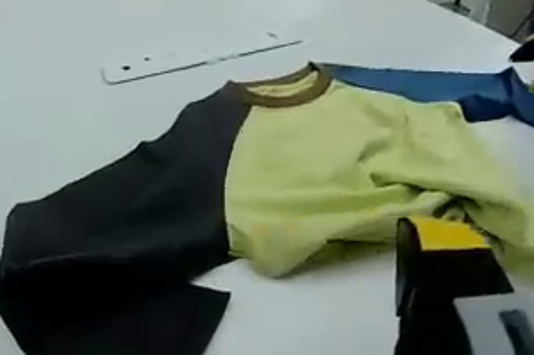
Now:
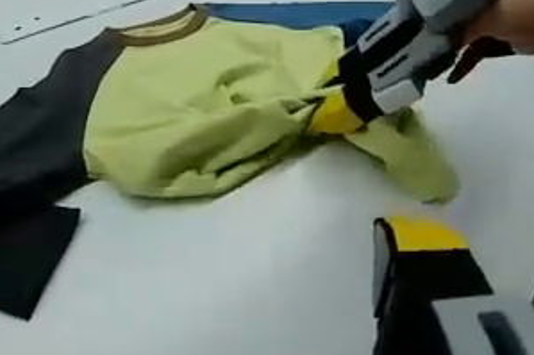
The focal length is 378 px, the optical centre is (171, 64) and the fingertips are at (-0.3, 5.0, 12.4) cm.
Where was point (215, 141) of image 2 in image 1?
[368, 227]
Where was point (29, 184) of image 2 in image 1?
[164, 256]
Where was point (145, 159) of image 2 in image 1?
[296, 239]
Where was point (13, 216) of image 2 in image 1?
[145, 292]
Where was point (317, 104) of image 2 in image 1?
[446, 188]
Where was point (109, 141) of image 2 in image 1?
[255, 215]
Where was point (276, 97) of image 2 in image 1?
[410, 178]
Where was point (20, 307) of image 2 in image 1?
out of view
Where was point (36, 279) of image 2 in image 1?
out of view
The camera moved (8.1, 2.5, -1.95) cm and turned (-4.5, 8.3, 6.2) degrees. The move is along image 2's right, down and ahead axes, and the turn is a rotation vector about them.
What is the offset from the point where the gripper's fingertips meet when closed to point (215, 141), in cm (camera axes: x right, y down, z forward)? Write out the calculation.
Same point in image 1: (368, 227)
Lens distortion: too large to triangulate
Depth by eye ≈ 25.6 cm
Right of the camera ≈ 3.0 cm
Down from the camera ≈ 5.4 cm
Offset = (right, down, depth) − fingertips = (3.0, 5.4, 25.6) − (-0.3, 5.0, 12.4) = (3.3, 0.4, 13.2) cm
Would closing now pinch that exact spot? no
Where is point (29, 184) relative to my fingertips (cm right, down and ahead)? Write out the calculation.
Same point in image 1: (164, 256)
Lens distortion: too large to triangulate
Depth by eye ≈ 24.9 cm
Right of the camera ≈ -10.3 cm
Down from the camera ≈ 8.7 cm
Offset = (right, down, depth) − fingertips = (-10.3, 8.7, 24.9) − (-0.3, 5.0, 12.4) = (-10.0, 3.7, 12.5) cm
Would closing now pinch that exact spot? no
